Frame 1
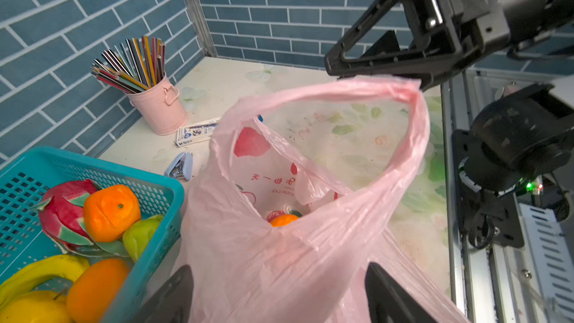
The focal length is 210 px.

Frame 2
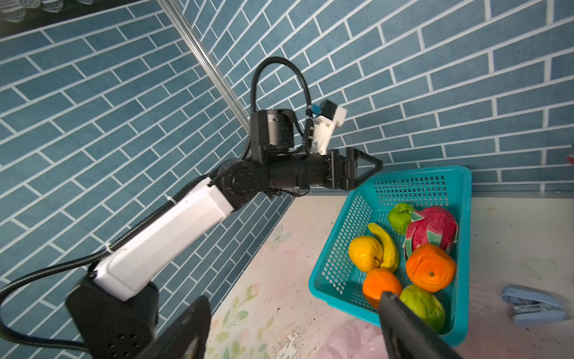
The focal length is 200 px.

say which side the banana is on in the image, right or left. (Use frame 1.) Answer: left
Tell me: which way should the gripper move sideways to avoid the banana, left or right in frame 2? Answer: left
